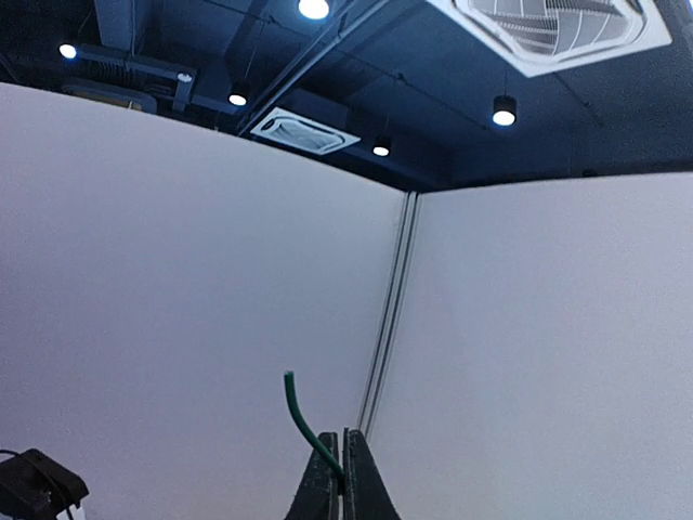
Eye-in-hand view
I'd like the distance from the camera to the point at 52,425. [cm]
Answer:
53.2cm
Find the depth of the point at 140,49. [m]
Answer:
2.905m
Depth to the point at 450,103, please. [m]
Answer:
3.548m
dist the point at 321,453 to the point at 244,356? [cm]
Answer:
70.1cm
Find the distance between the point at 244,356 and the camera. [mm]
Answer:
734mm
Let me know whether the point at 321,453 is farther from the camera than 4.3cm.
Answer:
yes
